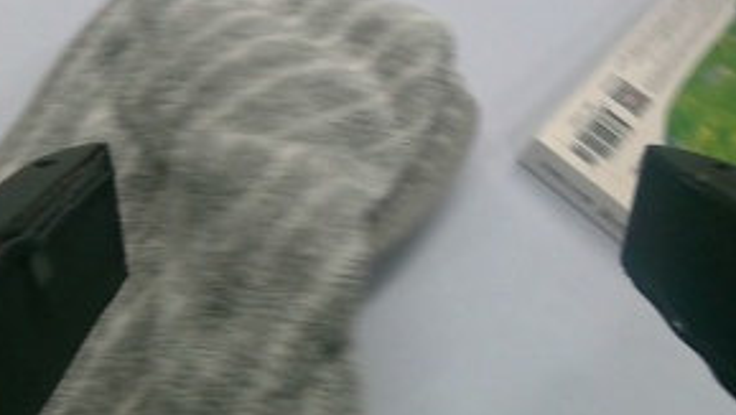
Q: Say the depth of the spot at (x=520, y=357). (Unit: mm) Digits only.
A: 189
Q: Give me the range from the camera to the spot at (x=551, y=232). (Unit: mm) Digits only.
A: 211
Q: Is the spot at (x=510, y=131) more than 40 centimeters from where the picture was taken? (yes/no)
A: no
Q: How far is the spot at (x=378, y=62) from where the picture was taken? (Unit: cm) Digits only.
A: 16.7
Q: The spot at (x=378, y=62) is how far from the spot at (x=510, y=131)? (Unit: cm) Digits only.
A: 8.4
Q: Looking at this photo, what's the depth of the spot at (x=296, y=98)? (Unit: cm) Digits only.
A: 15.2
